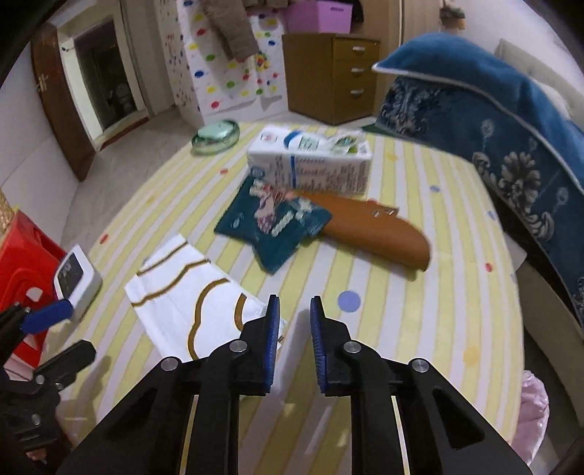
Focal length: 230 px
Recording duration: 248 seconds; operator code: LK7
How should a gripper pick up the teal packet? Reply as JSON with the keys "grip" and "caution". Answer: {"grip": "pinch a free edge gently", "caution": "avoid squeezing hard enough to tear or burst it"}
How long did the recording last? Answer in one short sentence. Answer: The recording lasted 248 seconds.
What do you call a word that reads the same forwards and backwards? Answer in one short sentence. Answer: A word that reads the same in both directions is called a palindrome.
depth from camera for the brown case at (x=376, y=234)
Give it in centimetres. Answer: 14.7
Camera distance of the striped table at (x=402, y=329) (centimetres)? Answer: 12.3
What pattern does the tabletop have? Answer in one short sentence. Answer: The tabletop has pale yellow and white stripes with scattered coloured dots.
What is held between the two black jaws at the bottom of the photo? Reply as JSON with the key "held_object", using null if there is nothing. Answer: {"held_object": null}
